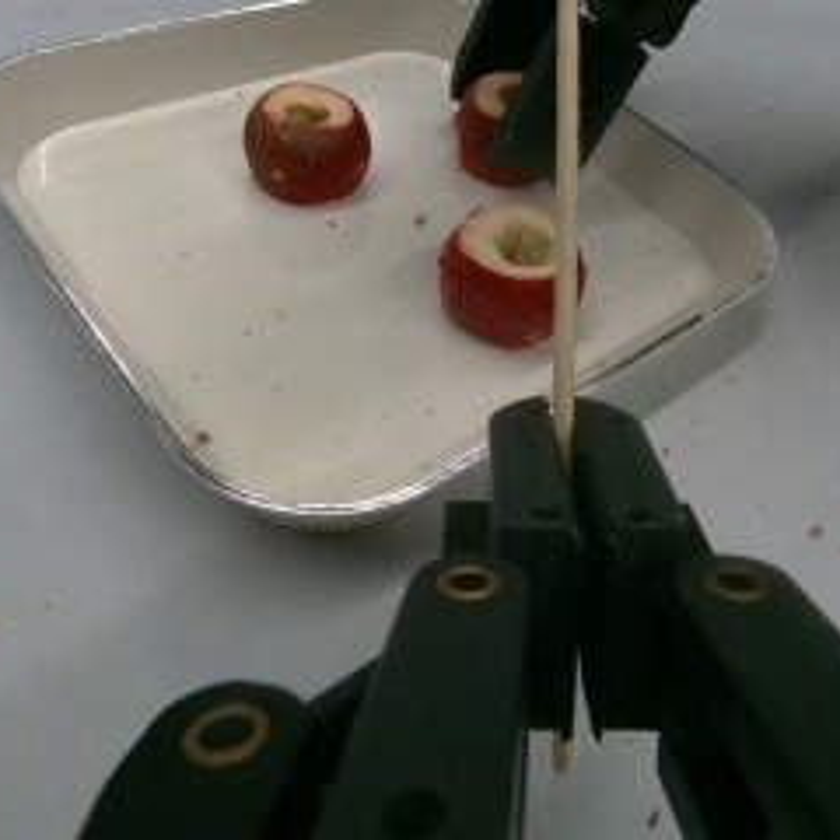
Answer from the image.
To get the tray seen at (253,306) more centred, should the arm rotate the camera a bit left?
Yes.

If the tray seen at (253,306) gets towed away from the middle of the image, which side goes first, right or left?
Left.

